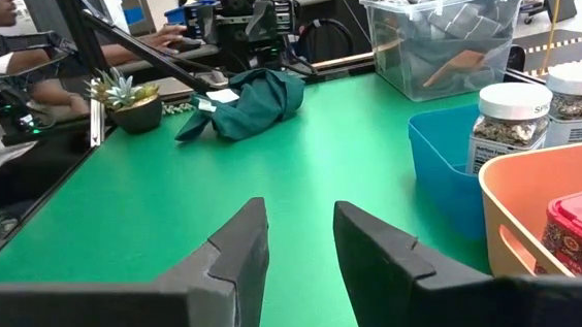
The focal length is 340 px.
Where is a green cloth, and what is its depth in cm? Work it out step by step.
Pixel: (268, 90)
Opposite edges: (177, 140), (299, 78)
Apparent span = sqrt((299 - 177)^2 + (140 - 78)^2) = 137 px
True span: about 23.5 cm
Distance from the camera = focal length * true span / apparent span = 340 * 23.5 / 137 = 58.3 cm
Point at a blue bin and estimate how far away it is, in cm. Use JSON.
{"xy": [441, 128], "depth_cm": 35.0}
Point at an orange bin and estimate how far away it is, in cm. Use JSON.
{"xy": [525, 178], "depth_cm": 23.4}
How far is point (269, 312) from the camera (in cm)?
25.7
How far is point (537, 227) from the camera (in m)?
0.248
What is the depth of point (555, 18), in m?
3.455
